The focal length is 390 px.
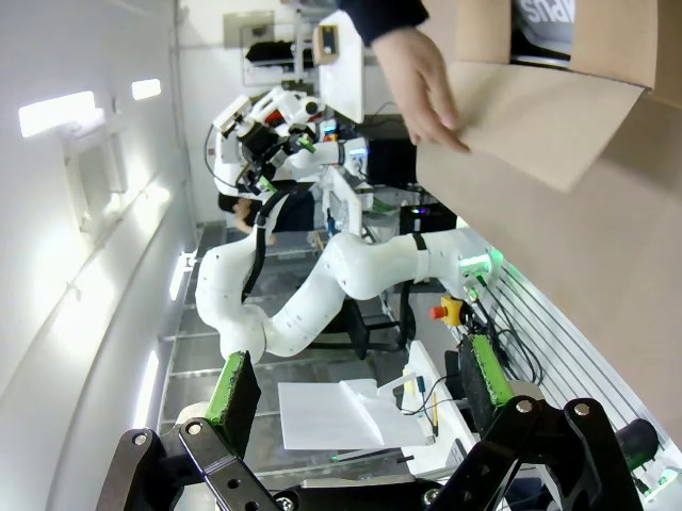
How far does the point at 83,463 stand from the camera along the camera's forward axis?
76.79 inches

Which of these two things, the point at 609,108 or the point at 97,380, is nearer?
the point at 609,108

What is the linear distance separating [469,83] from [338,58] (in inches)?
77.38

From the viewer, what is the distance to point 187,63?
5517mm

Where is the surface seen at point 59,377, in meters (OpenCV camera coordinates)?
(-1.876, 0.753, 1.965)

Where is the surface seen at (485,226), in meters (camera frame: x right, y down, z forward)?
(0.252, -0.066, 0.670)

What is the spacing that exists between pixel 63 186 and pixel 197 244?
13.157 feet

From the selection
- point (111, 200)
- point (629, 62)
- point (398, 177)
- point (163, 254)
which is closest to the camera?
point (629, 62)

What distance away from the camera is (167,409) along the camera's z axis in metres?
3.630

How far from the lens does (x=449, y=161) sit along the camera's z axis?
791 millimetres

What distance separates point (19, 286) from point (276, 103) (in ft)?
6.065

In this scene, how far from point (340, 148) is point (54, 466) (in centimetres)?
253.7

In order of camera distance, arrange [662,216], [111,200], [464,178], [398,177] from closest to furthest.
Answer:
[662,216], [464,178], [398,177], [111,200]

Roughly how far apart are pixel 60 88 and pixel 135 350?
2.559 meters

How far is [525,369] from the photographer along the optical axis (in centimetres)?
71.6

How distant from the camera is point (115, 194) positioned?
11.296ft

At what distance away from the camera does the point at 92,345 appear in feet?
8.317

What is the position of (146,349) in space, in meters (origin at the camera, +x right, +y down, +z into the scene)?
(-2.154, 0.944, 3.735)

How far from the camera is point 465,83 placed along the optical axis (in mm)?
426

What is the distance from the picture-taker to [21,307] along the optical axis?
1698 mm

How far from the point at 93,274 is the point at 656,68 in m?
3.487

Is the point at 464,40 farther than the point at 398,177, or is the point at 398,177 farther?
the point at 398,177

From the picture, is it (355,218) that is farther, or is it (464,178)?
(355,218)
